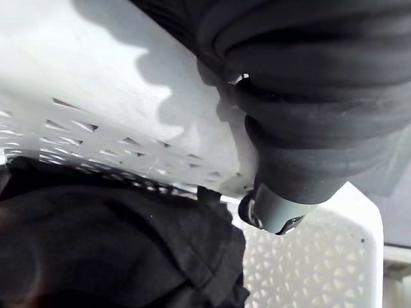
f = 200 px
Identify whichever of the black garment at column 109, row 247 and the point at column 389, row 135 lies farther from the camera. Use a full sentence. Looking at the black garment at column 109, row 247 and the point at column 389, row 135, the one further back is the black garment at column 109, row 247.
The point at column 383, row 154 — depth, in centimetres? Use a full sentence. In camera coordinates, the point at column 383, row 154 has a depth of 6.6 centimetres.
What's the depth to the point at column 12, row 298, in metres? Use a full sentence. The camera is separated from the point at column 12, row 298 by 0.099 metres.
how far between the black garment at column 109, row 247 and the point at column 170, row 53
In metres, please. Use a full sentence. A straight line from the black garment at column 109, row 247 to the point at column 170, row 53 would be 0.116 metres long.
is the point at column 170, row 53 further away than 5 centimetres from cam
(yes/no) yes
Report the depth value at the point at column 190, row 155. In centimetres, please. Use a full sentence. The z-distance from the camera to the point at column 190, row 155 is 8.5 centimetres.
